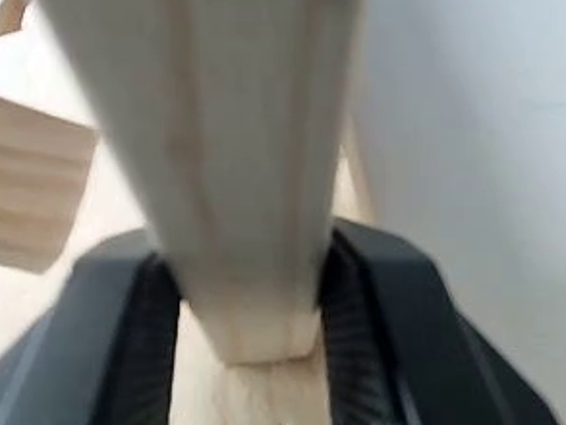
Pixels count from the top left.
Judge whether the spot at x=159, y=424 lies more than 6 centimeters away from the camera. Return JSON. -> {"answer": true}
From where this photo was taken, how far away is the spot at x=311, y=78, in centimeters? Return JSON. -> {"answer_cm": 5}
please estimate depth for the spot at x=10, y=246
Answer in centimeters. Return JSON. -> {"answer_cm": 10}
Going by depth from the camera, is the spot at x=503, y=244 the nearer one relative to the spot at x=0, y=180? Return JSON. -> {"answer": false}
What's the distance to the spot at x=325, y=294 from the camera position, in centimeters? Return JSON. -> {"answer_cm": 9}
